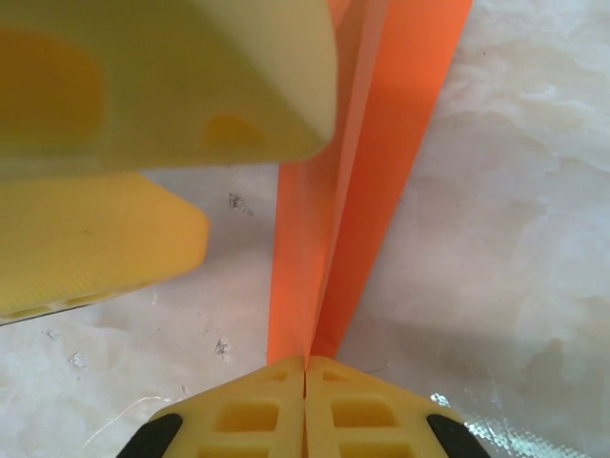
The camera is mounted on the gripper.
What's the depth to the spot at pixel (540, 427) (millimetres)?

104

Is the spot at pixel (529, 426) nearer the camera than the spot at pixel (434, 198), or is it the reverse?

spot at pixel (529, 426)

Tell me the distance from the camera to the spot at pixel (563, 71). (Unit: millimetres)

147

